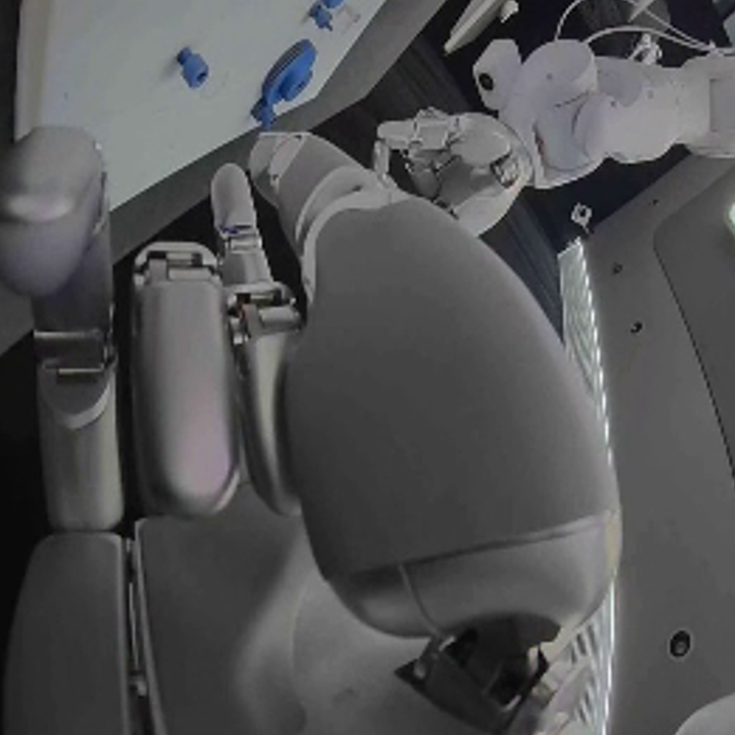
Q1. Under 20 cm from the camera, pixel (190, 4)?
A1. yep

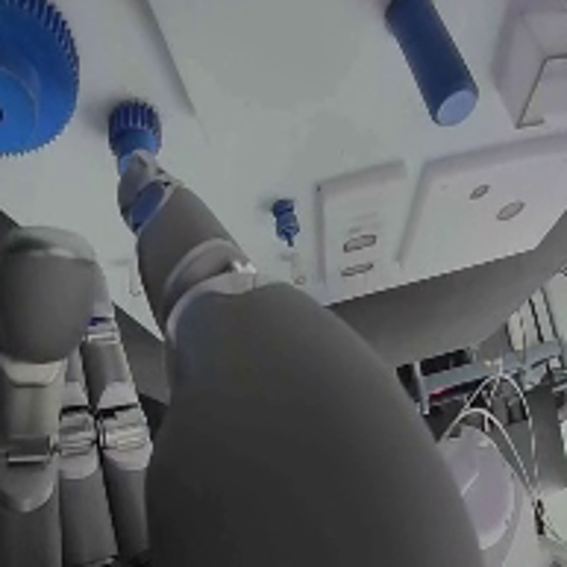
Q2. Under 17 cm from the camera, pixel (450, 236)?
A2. nope

